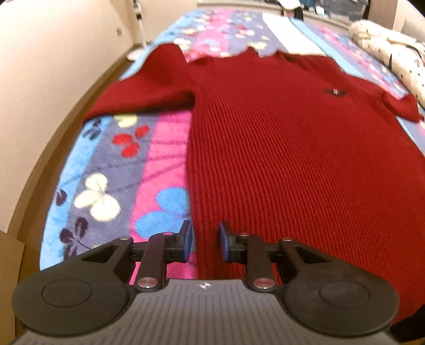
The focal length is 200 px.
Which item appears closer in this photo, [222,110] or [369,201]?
[369,201]

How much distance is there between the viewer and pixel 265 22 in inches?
30.22

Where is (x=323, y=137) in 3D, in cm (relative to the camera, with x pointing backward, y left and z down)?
(-22.8, -15.6, -5.4)

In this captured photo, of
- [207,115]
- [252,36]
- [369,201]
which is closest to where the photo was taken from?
[369,201]

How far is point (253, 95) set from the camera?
284 mm

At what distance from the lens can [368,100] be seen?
0.939 ft

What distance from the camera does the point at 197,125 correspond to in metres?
0.247

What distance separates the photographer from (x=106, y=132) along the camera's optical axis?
0.275 m

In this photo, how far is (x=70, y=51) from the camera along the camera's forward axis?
2.992 ft

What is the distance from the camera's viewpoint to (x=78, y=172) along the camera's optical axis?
0.236 m

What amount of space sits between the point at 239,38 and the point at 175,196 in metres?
0.587

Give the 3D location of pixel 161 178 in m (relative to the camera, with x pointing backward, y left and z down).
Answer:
(-0.225, 0.053, 0.001)

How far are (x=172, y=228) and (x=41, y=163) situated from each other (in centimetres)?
117.2

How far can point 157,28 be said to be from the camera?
157.5 cm

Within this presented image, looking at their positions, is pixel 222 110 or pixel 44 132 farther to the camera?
pixel 44 132

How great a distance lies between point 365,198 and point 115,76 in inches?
72.91

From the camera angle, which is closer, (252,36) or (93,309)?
(93,309)

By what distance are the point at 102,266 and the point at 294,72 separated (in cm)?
43.1

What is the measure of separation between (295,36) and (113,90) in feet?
2.512

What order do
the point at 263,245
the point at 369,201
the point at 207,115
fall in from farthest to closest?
the point at 207,115 > the point at 369,201 > the point at 263,245

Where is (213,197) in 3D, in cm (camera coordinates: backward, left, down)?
(-17.9, -0.6, 1.9)

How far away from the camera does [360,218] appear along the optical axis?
0.157 metres
